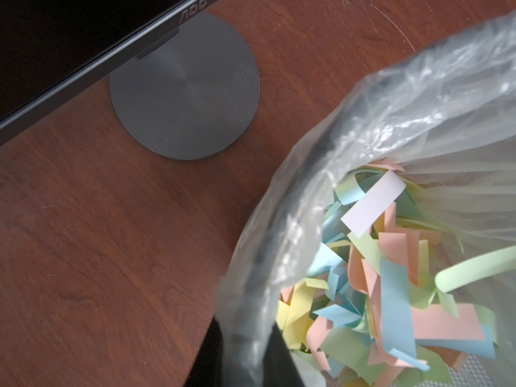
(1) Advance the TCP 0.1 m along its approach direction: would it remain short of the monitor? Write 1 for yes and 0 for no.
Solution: 0
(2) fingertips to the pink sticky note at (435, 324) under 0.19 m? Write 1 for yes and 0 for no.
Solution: 1
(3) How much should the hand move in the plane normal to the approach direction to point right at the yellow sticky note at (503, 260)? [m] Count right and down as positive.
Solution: 0.167, 0.032
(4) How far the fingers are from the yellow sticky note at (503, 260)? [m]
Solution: 0.179
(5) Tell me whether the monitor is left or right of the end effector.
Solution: left
